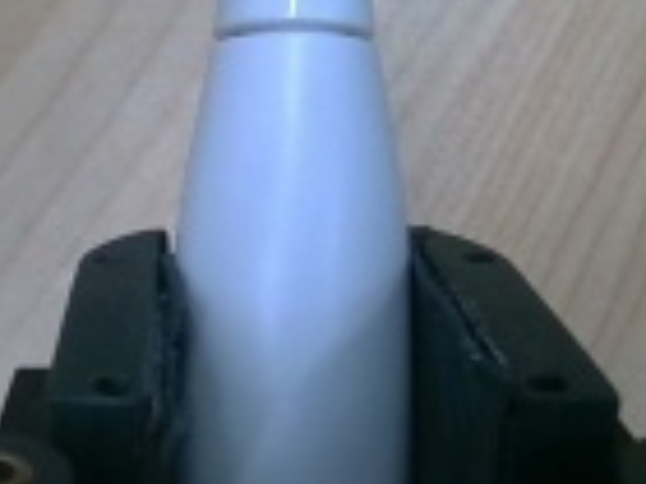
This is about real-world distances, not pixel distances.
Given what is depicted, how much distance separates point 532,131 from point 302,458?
0.08 meters

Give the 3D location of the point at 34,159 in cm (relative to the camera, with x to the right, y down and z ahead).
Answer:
(-4.4, -1.3, 14.9)

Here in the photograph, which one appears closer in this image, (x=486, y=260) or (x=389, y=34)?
(x=486, y=260)

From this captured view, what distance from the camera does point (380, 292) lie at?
9.1 centimetres

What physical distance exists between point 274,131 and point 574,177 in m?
0.08

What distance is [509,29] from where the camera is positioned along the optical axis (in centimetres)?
15.8

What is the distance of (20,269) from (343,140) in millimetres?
74

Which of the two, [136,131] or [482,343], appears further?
[136,131]

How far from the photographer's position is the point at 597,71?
157mm

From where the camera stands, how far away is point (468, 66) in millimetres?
156

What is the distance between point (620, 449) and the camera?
0.08 metres

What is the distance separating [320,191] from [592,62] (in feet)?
0.28

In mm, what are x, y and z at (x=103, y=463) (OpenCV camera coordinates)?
(-16, 16, 72)

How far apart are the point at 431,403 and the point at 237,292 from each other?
0.78 inches

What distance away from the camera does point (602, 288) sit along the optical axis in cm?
15.0

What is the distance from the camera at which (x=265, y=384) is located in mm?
87

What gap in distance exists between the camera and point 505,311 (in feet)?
0.29

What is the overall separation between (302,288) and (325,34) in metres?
0.02

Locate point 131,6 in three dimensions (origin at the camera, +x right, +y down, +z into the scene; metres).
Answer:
(-0.030, -0.037, 0.155)

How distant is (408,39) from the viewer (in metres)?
0.16
